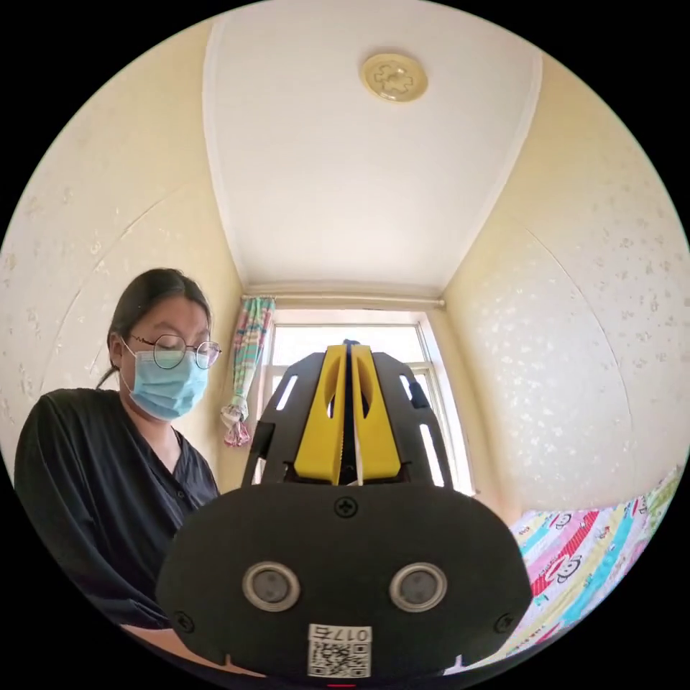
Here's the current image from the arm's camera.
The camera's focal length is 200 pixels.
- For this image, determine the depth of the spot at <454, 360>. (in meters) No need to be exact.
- 2.3m
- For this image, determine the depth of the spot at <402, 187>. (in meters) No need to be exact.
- 1.5m
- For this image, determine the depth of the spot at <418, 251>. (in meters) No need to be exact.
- 2.1m
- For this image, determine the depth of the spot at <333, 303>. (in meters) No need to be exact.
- 2.7m
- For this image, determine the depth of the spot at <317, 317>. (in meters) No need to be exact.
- 2.8m
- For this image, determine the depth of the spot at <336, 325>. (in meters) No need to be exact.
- 2.9m
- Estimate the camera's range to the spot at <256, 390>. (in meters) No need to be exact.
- 2.2m
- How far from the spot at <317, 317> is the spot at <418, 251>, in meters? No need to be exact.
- 1.6m
